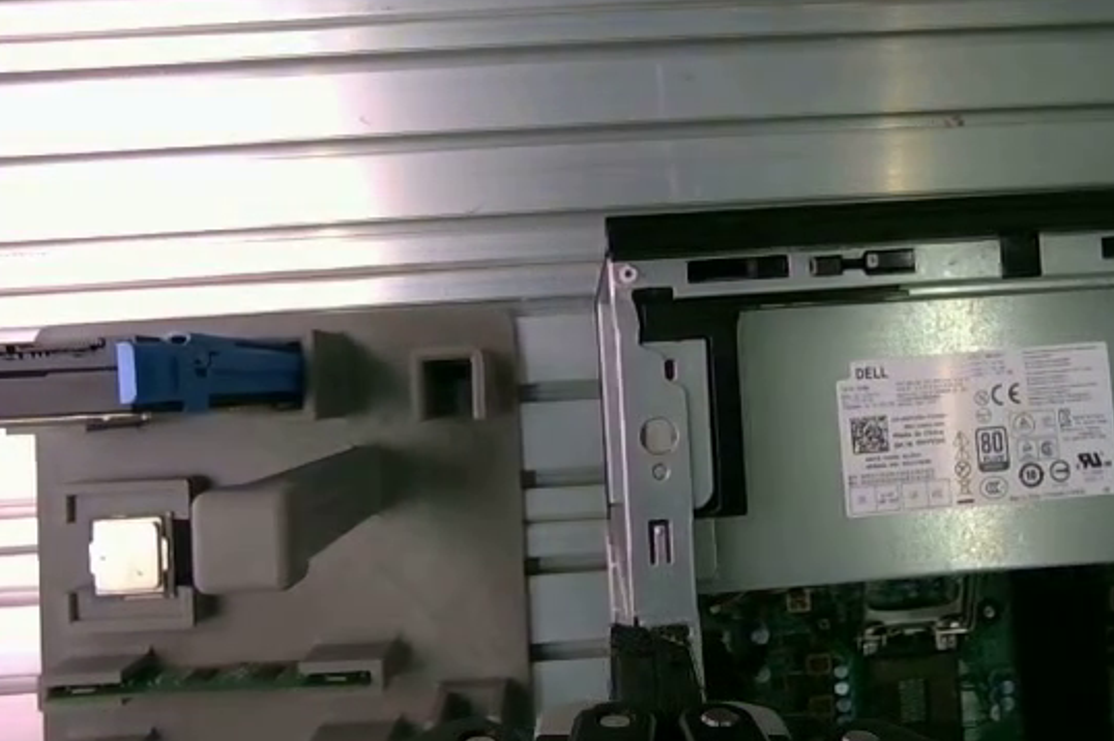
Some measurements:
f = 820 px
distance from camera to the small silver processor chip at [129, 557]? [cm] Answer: 35.1 centimetres
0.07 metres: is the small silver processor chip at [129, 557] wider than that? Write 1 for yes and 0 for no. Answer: 0
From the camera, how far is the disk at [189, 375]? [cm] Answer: 23.9 centimetres
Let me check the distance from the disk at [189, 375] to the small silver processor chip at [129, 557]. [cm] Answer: 16.3 centimetres
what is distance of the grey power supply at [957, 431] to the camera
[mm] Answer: 223 millimetres
